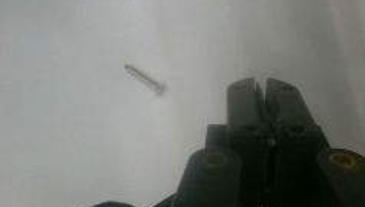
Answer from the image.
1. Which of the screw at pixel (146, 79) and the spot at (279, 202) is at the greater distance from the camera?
the screw at pixel (146, 79)
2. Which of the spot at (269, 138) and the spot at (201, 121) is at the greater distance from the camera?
the spot at (201, 121)
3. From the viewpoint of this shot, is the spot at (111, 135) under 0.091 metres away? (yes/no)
no
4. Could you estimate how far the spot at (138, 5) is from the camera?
0.183 metres
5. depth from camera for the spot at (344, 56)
0.175 metres
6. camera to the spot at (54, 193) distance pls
0.190 metres
